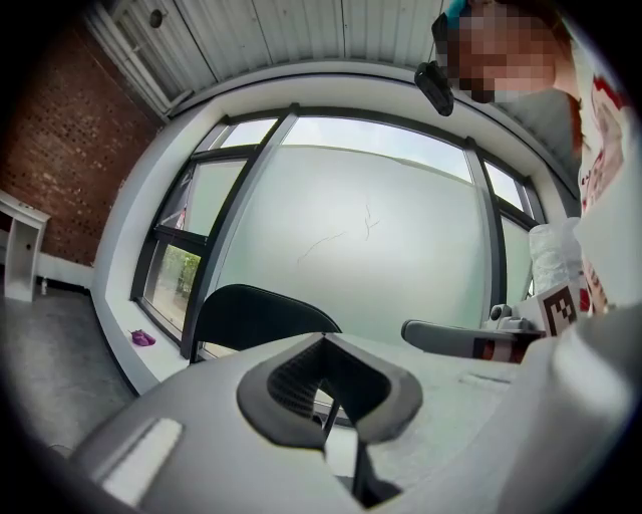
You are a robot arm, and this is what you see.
**Question:** does the surface at [334, 185] exceed 200cm in distance from the camera
(Y/N)
**Answer:** N

**Question:** How far away from the viewer does the surface at [397, 205] sit?
**Answer:** approx. 79.0cm

**Question:** How far off is the surface at [378, 312] from whoever took this picture?
**Answer:** approx. 68.0cm

**Question:** Tell me the distance from the camera to the surface at [329, 327].
**Answer:** approx. 32.1cm

**Question:** How far are the surface at [397, 205] and the surface at [433, 218] from each other?
**Answer:** approx. 23.3cm

**Question:** What's the camera depth reading for the surface at [398, 163]?
**Answer:** approx. 86.0cm

**Question:** Need depth of the surface at [433, 218] from the camera.
**Answer:** approx. 75.1cm

